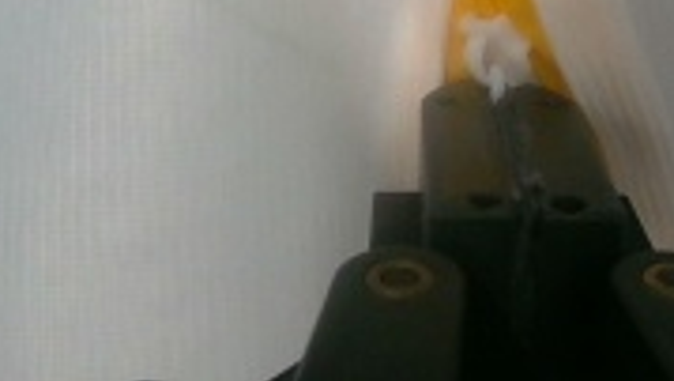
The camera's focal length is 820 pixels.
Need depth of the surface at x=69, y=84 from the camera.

The camera is 10.9 centimetres from the surface at x=69, y=84.

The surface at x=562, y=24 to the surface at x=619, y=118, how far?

Estimated: 1.4 centimetres.

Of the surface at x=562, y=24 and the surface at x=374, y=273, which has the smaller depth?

Pretty sure it's the surface at x=374, y=273.

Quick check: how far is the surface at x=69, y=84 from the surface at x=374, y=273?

About 5.7 centimetres, straight-line.

